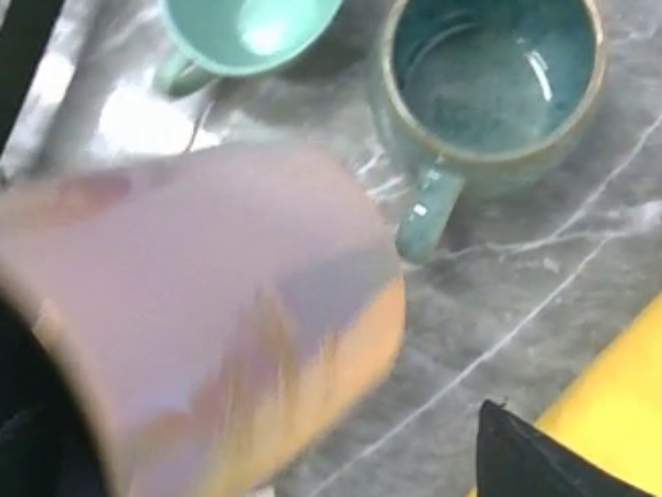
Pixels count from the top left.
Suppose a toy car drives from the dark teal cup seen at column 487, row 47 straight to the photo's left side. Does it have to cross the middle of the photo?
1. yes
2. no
1. yes
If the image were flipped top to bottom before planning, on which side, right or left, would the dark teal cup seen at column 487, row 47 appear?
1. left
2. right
2. right
